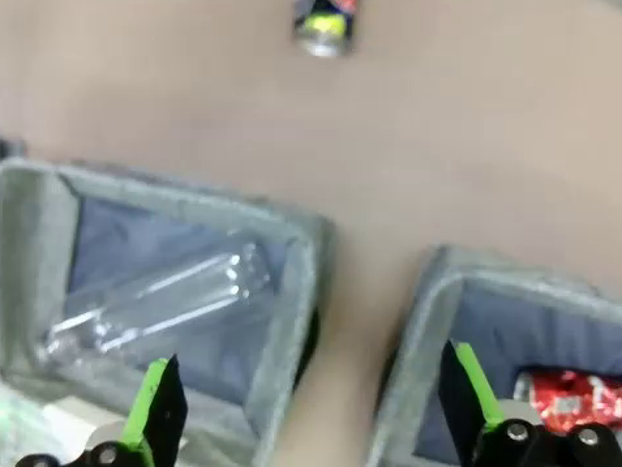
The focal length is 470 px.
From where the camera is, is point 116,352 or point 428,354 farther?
point 116,352

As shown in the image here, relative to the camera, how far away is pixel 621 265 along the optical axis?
374mm

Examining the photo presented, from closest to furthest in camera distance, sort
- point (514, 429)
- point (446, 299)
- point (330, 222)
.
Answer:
1. point (514, 429)
2. point (446, 299)
3. point (330, 222)

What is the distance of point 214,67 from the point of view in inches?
16.83

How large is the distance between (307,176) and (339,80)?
0.092 meters

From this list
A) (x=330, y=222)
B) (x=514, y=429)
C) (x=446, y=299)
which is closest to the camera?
(x=514, y=429)

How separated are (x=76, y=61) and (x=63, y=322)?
0.278 metres

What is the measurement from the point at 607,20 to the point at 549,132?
145 mm

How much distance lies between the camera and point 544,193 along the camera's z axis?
386mm

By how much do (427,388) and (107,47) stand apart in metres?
0.458

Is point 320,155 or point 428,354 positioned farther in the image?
point 320,155

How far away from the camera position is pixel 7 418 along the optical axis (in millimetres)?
619

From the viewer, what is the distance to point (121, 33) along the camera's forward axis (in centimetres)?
44.3

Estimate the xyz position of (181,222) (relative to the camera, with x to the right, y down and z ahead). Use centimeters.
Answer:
(-11.8, -1.1, 42.7)

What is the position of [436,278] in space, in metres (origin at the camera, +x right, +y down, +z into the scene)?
(0.085, 0.030, 0.316)

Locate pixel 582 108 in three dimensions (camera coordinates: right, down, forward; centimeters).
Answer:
(24.9, -11.6, 38.0)

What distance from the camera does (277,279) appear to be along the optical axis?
1.345ft

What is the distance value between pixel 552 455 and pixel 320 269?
268mm

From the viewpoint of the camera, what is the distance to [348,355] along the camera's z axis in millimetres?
410

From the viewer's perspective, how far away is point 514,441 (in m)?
0.092

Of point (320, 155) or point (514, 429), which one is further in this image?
point (320, 155)

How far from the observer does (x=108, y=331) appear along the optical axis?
43.6cm

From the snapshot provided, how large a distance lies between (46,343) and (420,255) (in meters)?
0.381
